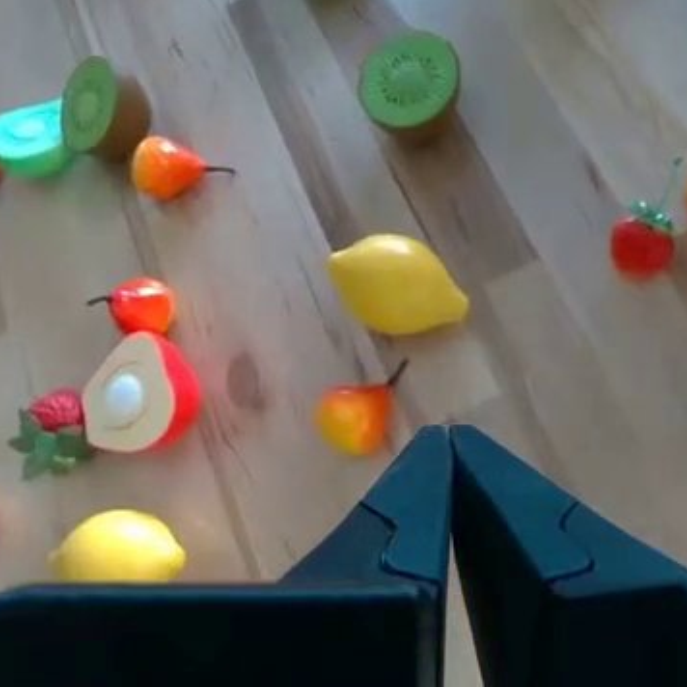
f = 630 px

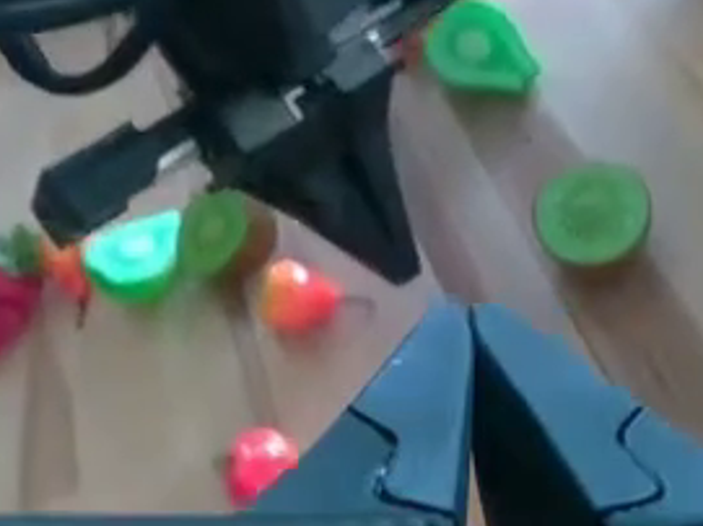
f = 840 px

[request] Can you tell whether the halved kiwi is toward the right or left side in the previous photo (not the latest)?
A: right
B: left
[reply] B
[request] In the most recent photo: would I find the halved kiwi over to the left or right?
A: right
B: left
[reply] A
